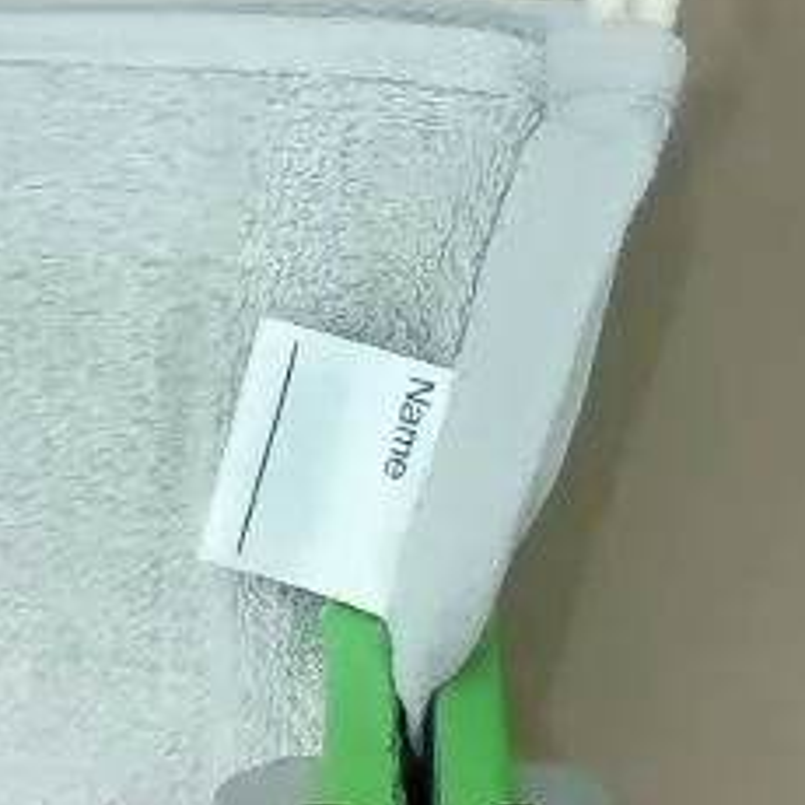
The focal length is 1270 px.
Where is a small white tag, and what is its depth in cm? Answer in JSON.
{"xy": [334, 428], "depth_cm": 14.8}
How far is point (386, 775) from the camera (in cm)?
11.3
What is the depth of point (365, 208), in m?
0.162
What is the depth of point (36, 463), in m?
0.173
